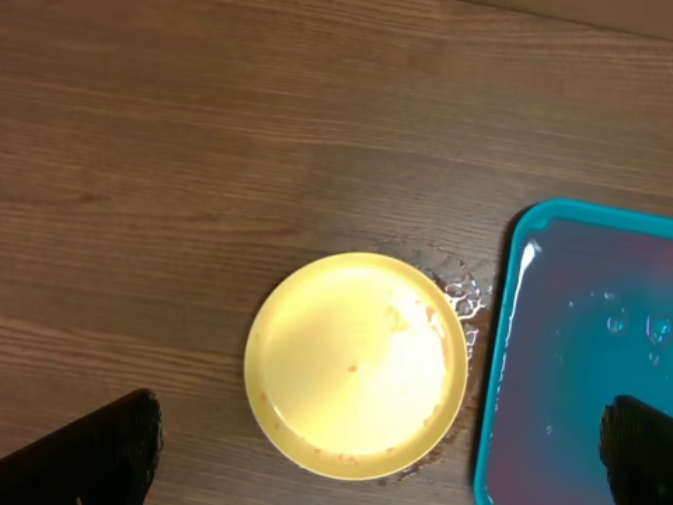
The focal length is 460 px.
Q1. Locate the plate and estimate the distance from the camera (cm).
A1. column 358, row 361, 40.1 centimetres

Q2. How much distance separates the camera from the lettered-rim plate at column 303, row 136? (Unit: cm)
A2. This photo doesn't show any lettered-rim plate.

